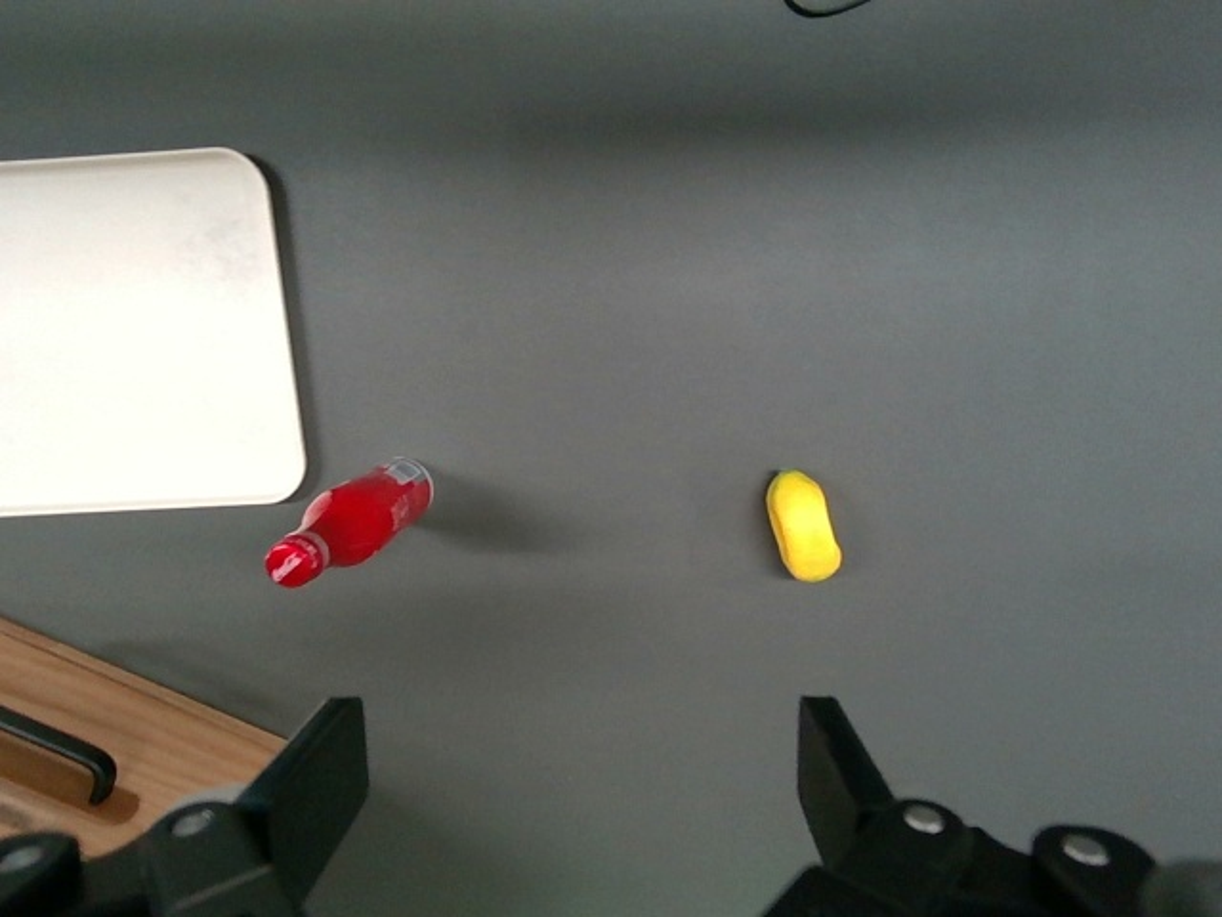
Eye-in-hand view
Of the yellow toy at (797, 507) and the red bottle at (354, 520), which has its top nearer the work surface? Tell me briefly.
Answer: The one that's less tall is the yellow toy.
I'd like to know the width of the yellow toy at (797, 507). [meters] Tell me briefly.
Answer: Measured across, the yellow toy at (797, 507) comes to 0.043 meters.
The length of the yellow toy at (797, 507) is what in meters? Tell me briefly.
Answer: At full length, the yellow toy at (797, 507) measures close to 0.087 meters.
